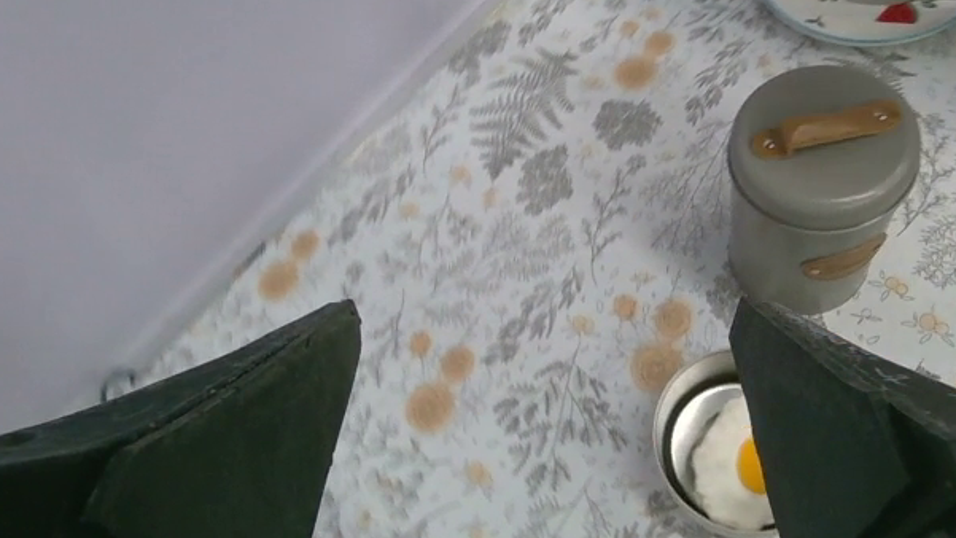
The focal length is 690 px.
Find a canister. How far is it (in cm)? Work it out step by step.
Position in the image: (816, 209)
Edges: (730, 190), (910, 190)
Span in pixels = 910 - 730 = 180 px
True span ≈ 9.9 cm
Depth = focal length · true span / span in pixels = 690 · 9.9 / 180 = 38.0 cm
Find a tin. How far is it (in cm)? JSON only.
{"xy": [673, 400], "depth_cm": 45.9}
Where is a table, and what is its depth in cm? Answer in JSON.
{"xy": [544, 322], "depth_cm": 55.6}
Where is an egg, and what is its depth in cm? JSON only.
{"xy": [719, 465], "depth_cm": 42.8}
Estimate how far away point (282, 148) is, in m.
0.641
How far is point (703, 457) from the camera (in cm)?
42.8
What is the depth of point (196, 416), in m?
0.084
